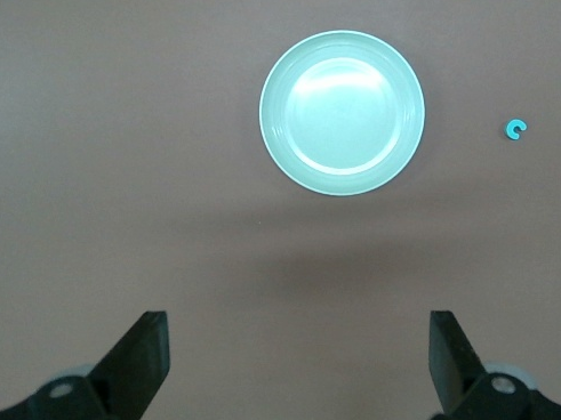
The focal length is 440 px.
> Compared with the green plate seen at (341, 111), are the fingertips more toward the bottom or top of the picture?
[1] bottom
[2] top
[1] bottom
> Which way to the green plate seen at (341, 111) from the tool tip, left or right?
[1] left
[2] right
[2] right
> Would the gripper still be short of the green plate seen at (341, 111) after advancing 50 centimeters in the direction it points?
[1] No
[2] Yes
[1] No
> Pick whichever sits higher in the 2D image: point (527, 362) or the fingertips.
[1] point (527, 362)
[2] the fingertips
[2] the fingertips
